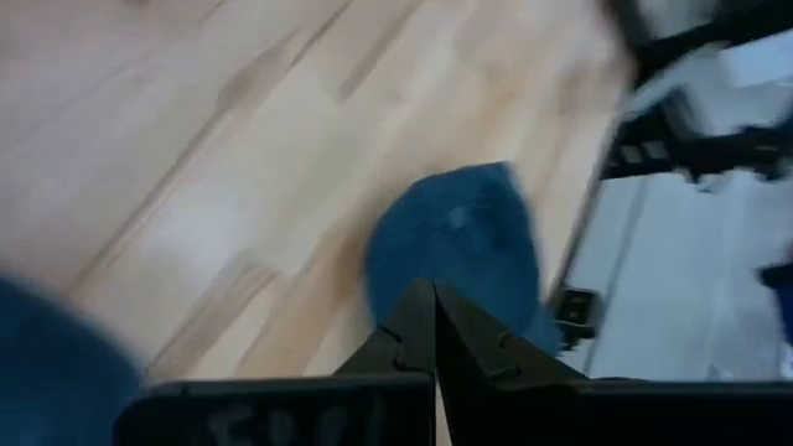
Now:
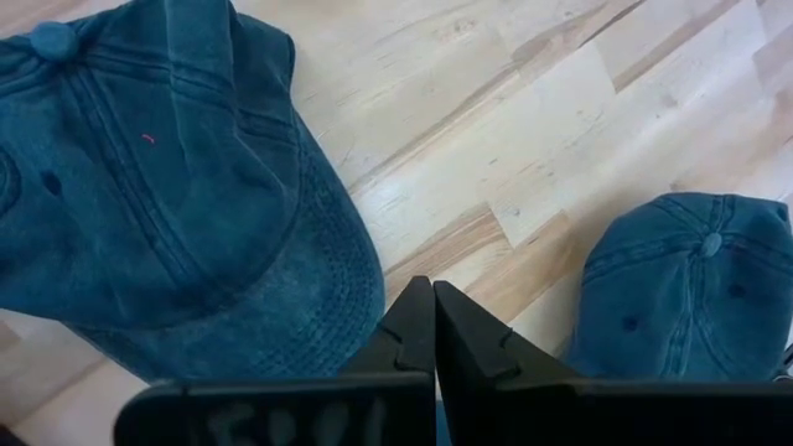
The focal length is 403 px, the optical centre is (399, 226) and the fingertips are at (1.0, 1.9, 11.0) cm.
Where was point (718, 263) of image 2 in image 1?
[471, 227]
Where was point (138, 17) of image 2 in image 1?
out of view
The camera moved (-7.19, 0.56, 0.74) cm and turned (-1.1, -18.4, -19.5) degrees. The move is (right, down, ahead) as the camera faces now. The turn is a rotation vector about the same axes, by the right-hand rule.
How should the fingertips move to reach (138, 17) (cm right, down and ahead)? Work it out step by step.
In image 1: out of view, so can't triangulate
Depth by eye: about 18.4 cm
Right of the camera: about -12.1 cm
Down from the camera: about -9.7 cm
From the fingertips = (right, down, depth) - fingertips = (-12.1, -9.7, 18.4) - (1.0, 1.9, 11.0) = (-13.1, -11.6, 7.4) cm
Would the fingertips close on that exact spot? no
